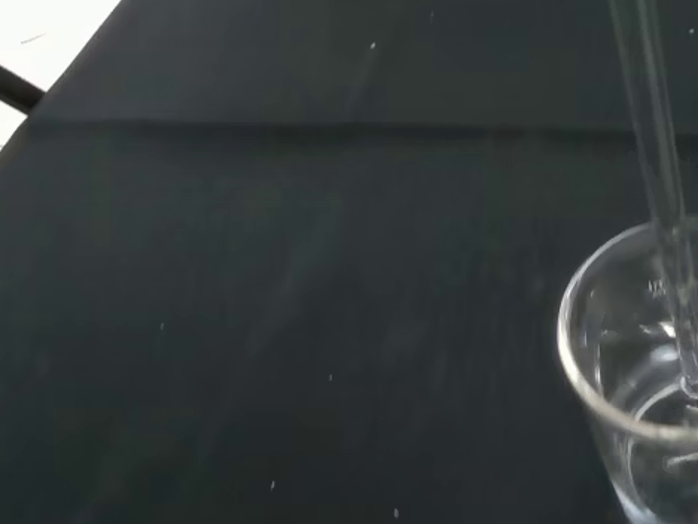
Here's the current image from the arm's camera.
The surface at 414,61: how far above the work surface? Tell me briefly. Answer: Relative to the work surface, the height of the surface at 414,61 is 0.0 centimeters.
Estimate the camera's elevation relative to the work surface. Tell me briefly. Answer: The camera is 30.3 centimeters above the work surface.
